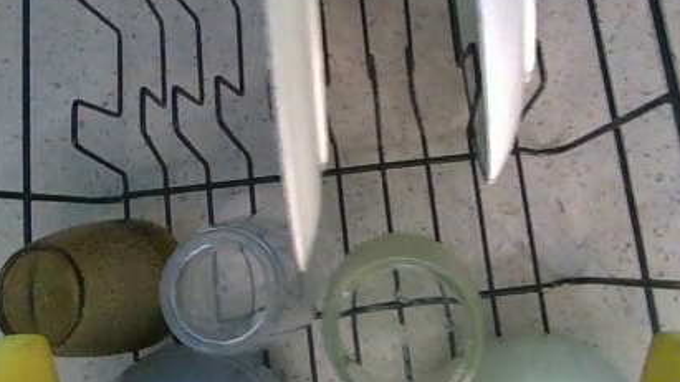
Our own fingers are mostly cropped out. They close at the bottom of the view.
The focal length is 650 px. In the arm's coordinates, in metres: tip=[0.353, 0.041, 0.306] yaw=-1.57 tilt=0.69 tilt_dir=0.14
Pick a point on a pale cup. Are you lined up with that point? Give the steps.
Pale cup: at (401, 324)
Spot straight below the gripper: (402, 300)
Gap right in the image ≈ -0.001 m
Gap up in the image ≈ -0.014 m
Image right, in the arm's axes = (cos(yaw), sin(yaw)) = (cos(-1.57), sin(-1.57)) = (0.001, -1.000)
Image up, in the arm's axes = (-sin(yaw), cos(yaw)) = (1.000, 0.001)
Move = gap right · image right + gap up · image up = -0.001 · (0.001, -1.000) + (-0.014) · (1.000, 0.001) = (-0.014, 0.001) m
Target = tip + move = (0.353, 0.041) + (-0.014, 0.001) = (0.339, 0.042) m
Length of the move = √((-0.014)² + 0.001²) = 0.014 m
Lined up (within 0.02 m)? 0.014 < 0.02, so yes
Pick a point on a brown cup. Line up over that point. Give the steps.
Brown cup: at (80, 290)
Spot straight below the gripper: (402, 300)
Gap right in the image ≈ -0.141 m
Gap up in the image ≈ 0.007 m
Image right, in the arm's axes = (cos(yaw), sin(yaw)) = (cos(-1.57), sin(-1.57)) = (0.001, -1.000)
Image up, in the arm's axes = (-sin(yaw), cos(yaw)) = (1.000, 0.001)
Move = gap right · image right + gap up · image up = -0.141 · (0.001, -1.000) + 0.007 · (1.000, 0.001) = (0.007, 0.141) m
Target = tip + move = (0.353, 0.041) + (0.007, 0.141) = (0.360, 0.182) m
Length of the move = √(0.007² + 0.141²) = 0.141 m
Lined up before moving (within 0.02 m)? 0.141 ≥ 0.02, so no
